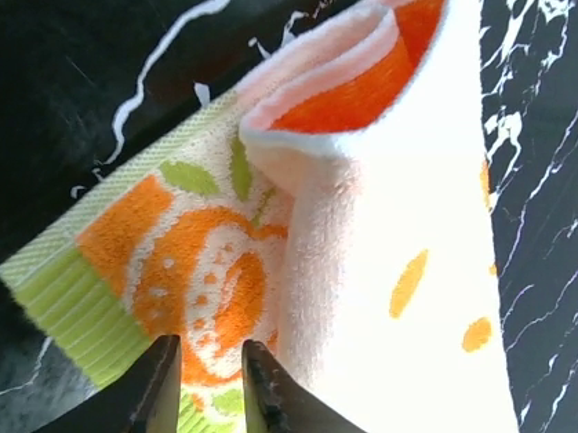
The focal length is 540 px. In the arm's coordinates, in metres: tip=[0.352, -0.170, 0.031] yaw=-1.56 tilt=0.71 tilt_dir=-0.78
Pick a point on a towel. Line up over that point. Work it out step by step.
Towel: at (308, 218)
Where the gripper would land: (189, 338)
Offset right in the image ~ 0.030 m
Offset up in the image ~ 0.035 m
Image right, in the arm's axes = (cos(yaw), sin(yaw)) = (cos(-1.56), sin(-1.56)) = (0.011, -1.000)
Image up, in the arm's axes = (-sin(yaw), cos(yaw)) = (1.000, 0.011)
Move = offset right * image right + offset up * image up = 0.030 * (0.011, -1.000) + 0.035 * (1.000, 0.011) = (0.035, -0.030) m
Target = tip + move = (0.352, -0.170) + (0.035, -0.030) = (0.387, -0.200) m
Distance to move = sqrt(0.035**2 + (-0.030)**2) = 0.046 m
Lined up before the move (within 0.02 m)? 0.046 >= 0.02, so no
